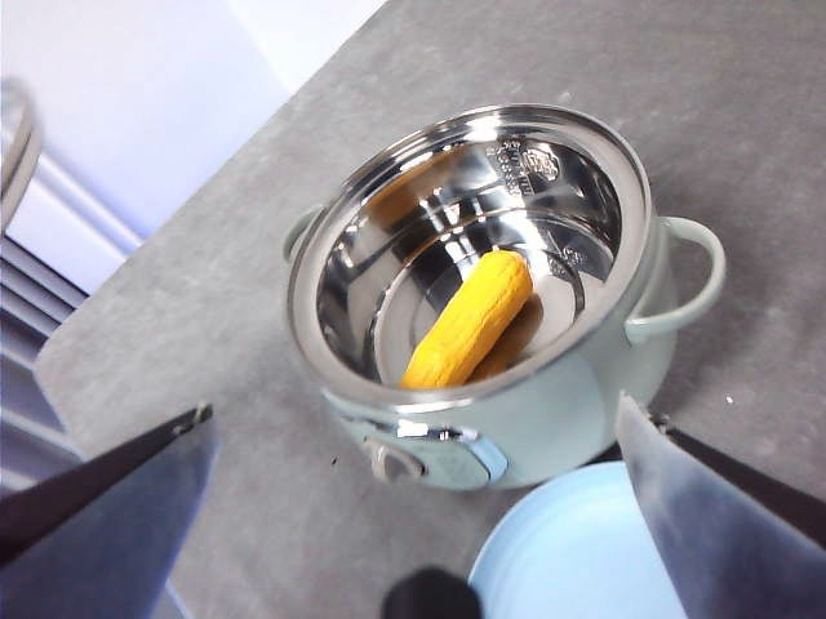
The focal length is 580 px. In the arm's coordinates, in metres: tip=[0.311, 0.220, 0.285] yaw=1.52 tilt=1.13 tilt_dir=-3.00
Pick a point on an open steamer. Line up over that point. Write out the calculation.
Open steamer: at (516, 413)
Where the gripper would land: below the picture
Gap right in the picture ~ -0.006 m
Gap up in the picture ~ 0.090 m
Picture right, in the arm's axes = (cos(yaw), sin(yaw)) = (cos(1.52), sin(1.52)) = (0.051, 0.999)
Picture up, in the arm's axes = (-sin(yaw), cos(yaw)) = (-0.999, 0.051)
Move = gap right * picture right + gap up * picture up = -0.006 * (0.051, 0.999) + 0.090 * (-0.999, 0.051) = (-0.090, -0.001) m
New position = tip + move = (0.311, 0.220) + (-0.090, -0.001) = (0.221, 0.219) m
Distance to move = sqrt((-0.090)**2 + (-0.001)**2) = 0.090 m
Lined up before the move (within 0.02 m)? 0.090 >= 0.02, so no
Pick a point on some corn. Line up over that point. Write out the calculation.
Corn: at (470, 320)
Where the gripper would land: below the picture
Gap right in the picture ~ -0.033 m
Gap up in the picture ~ 0.177 m
Picture right, in the arm's axes = (cos(yaw), sin(yaw)) = (cos(1.52), sin(1.52)) = (0.051, 0.999)
Picture up, in the arm's axes = (-sin(yaw), cos(yaw)) = (-0.999, 0.051)
Move = gap right * picture right + gap up * picture up = -0.033 * (0.051, 0.999) + 0.177 * (-0.999, 0.051) = (-0.179, -0.024) m
New position = tip + move = (0.311, 0.220) + (-0.179, -0.024) = (0.132, 0.196) m
Distance to move = sqrt((-0.179)**2 + (-0.024)**2) = 0.181 m
Lined up before the move (within 0.02 m)? 0.181 >= 0.02, so no
